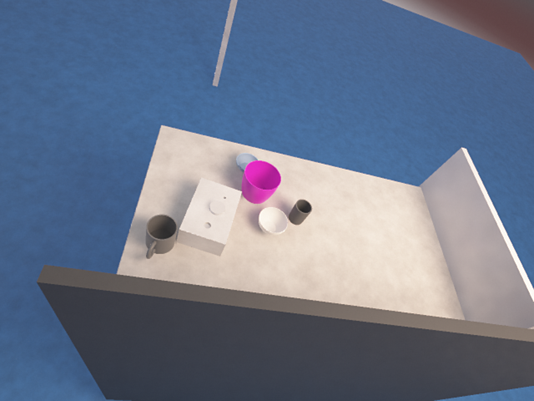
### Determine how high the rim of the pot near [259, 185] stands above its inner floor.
9.0 cm

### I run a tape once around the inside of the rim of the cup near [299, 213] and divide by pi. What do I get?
4.8 cm

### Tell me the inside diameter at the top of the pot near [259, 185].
11.3 cm

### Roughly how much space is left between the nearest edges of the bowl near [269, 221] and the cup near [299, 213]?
3.1 cm

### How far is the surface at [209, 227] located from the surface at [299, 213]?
28.2 cm

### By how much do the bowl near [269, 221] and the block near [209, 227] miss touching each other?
7.2 cm

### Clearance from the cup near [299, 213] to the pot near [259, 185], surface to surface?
7.2 cm

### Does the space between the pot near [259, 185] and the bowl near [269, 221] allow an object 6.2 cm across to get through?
no

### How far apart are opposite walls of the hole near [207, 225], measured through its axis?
2.0 cm

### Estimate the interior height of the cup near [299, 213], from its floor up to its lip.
6.7 cm

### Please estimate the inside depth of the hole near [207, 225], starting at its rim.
0.9 cm

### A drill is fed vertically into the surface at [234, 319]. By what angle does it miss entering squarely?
90 degrees

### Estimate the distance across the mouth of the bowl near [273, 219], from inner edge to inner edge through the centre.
8.8 cm

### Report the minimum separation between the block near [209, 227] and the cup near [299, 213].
17.0 cm

